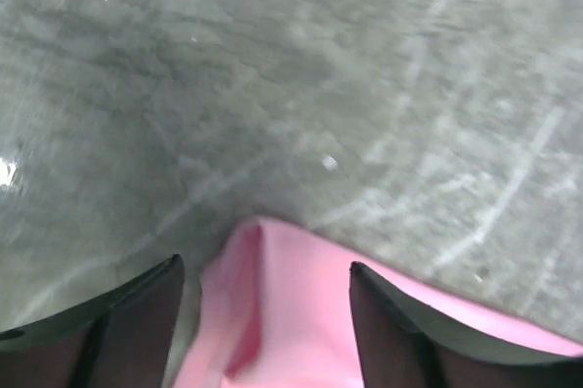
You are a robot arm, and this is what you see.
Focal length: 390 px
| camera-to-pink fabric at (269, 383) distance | 0.242 meters |
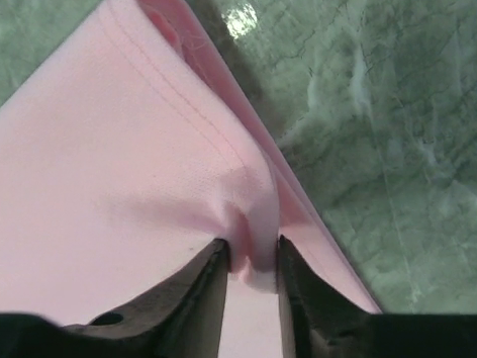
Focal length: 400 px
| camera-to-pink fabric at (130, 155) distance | 0.154 meters |
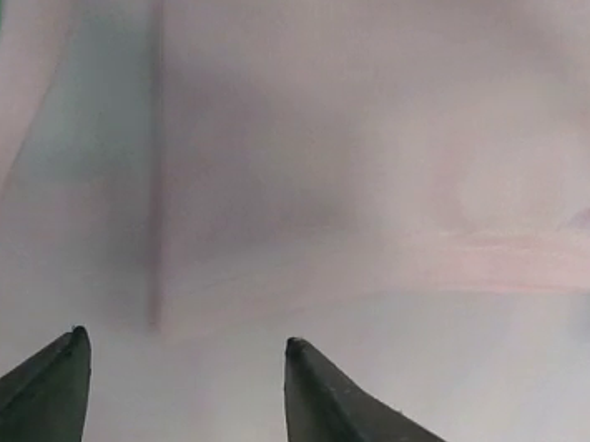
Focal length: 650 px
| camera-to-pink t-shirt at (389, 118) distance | 0.179 meters |
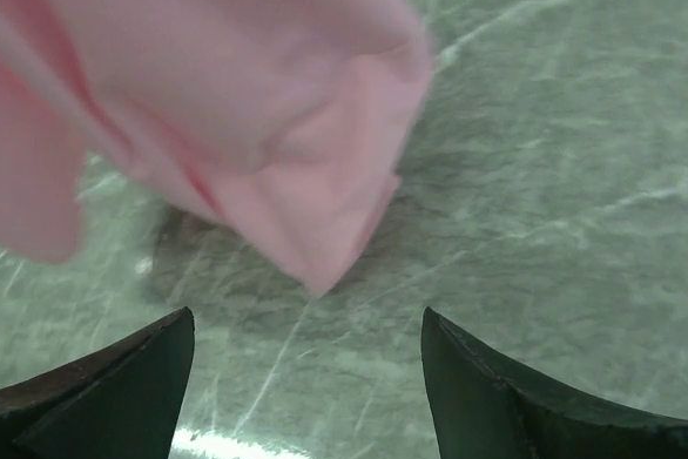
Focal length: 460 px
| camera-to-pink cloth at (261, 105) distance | 0.221 meters |
